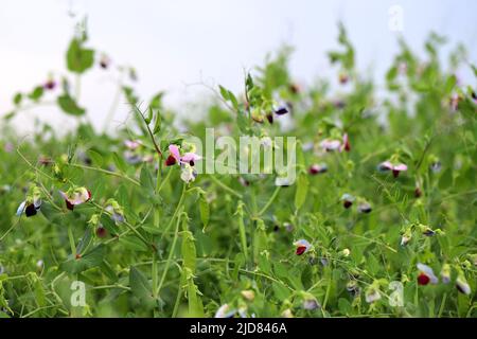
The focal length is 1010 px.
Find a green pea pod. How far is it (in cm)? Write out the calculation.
Position in the image: (242, 229)
Edges: (240, 201), (246, 260)
Apparent size = √((246 - 240)² + (260 - 201)²) = 59 px
Physical size ≈ 5.6 cm
Depth = focal length · physical size / apparent size = 1010 · 5.6 / 59 = 95.9 cm
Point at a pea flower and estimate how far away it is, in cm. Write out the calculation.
Position in the image: (75, 197)
Edges: (65, 199), (90, 193)
Apparent size = √((90 - 65)² + (199 - 193)²) = 26 px
Physical size ≈ 2.3 cm
Depth = focal length · physical size / apparent size = 1010 · 2.3 / 26 = 89.3 cm
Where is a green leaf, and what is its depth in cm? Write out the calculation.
Position in the image: (84, 261)
Edges: (62, 269), (105, 251)
Apparent size = √((105 - 62)² + (269 - 251)²) = 47 px
Physical size ≈ 4.3 cm
Depth = focal length · physical size / apparent size = 1010 · 4.3 / 47 = 92.4 cm
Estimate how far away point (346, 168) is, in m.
1.198
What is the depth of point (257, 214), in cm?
102.0
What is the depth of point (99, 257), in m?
0.938
